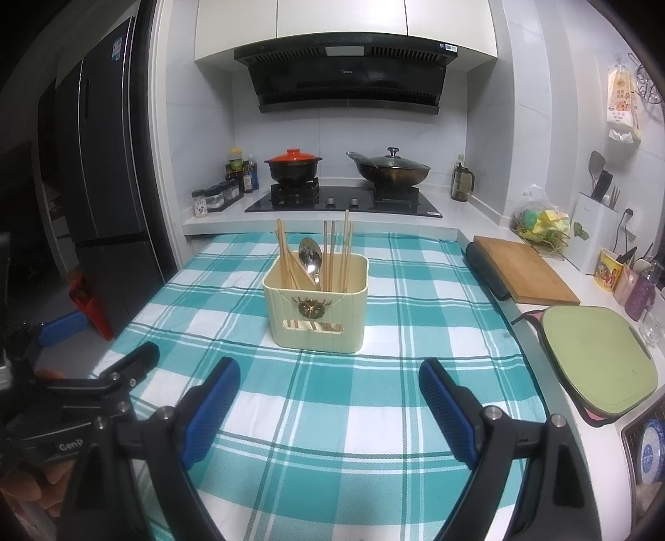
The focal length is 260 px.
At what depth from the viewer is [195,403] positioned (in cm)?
8.1

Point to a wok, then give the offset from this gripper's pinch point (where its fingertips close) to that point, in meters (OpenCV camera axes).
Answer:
[389,171], offset (0.224, -0.469, 0.732)

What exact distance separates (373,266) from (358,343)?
29.5cm

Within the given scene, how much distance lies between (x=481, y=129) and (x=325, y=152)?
2.636ft

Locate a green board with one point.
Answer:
[594,358]

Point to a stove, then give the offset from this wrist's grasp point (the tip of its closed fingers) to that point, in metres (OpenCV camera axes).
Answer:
(345,202), offset (0.066, -0.376, 0.847)

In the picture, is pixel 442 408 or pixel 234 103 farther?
pixel 234 103

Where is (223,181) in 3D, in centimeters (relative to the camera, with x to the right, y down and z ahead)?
(-50.3, -51.0, 107.9)

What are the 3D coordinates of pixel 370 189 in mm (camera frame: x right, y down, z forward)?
(208, -479, 1178)

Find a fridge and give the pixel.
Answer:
(104, 187)

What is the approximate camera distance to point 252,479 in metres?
0.240

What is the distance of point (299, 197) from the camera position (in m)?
1.009

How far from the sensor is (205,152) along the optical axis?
94.4cm

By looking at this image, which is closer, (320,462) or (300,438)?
(320,462)

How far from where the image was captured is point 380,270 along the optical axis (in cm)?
64.7

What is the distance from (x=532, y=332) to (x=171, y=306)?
0.764 meters

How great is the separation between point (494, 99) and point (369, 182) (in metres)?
0.786

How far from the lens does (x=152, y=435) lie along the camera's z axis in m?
0.061

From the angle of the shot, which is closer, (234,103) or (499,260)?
(499,260)

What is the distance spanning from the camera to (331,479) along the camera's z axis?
245 millimetres

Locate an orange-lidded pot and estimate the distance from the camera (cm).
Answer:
(293, 165), 94.3 cm

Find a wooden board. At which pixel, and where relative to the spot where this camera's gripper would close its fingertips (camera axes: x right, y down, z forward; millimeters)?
(524, 271), offset (473, -77, 356)

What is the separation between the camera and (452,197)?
3.685 ft
